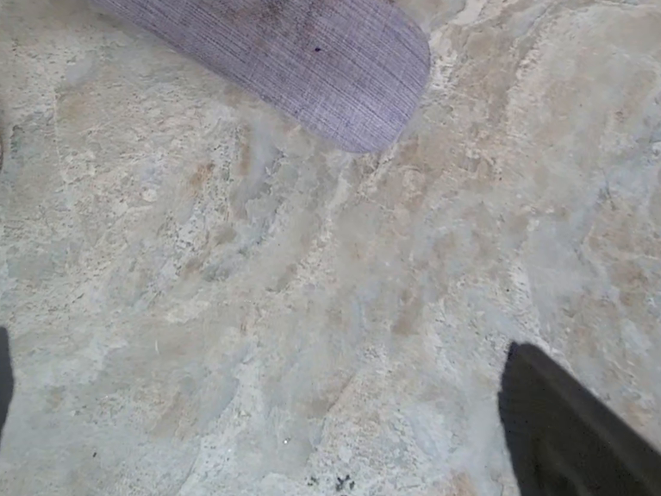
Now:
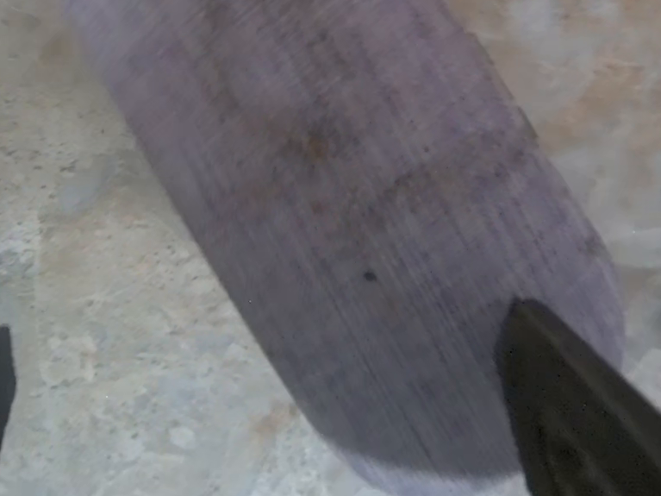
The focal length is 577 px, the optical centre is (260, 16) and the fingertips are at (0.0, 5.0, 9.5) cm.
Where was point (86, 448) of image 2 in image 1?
[93, 214]
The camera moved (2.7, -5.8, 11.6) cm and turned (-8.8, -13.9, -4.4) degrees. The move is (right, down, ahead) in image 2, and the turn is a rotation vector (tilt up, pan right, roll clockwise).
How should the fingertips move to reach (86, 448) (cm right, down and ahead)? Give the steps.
In image 1: (93, 214)
Lens distortion: small
Corrected for the turn = (93, 214) rotated by (8.8, 13.9, 4.4) degrees = (231, 106)
Parallax in y = 106 - 448 = -342 px
Pixels from centre = 106 - 16 = 90 px
Depth = (focal length × move down - pixels from centre × move ahead) / parallax = (577 × (-5.8) - 90 × 11.6) / (-342) = (-3346.6 - 1044) / (-342) = -4390.6 / (-342) = 12.8 cm
Right of the camera ≈ -3.8 cm
Down from the camera ≈ 8.9 cm
Offset = (right, down, depth) - fingertips = (-3.8, 8.9, 12.8) - (0.0, 5.0, 9.5) = (-3.8, 3.9, 3.3) cm
Between the fingers? no
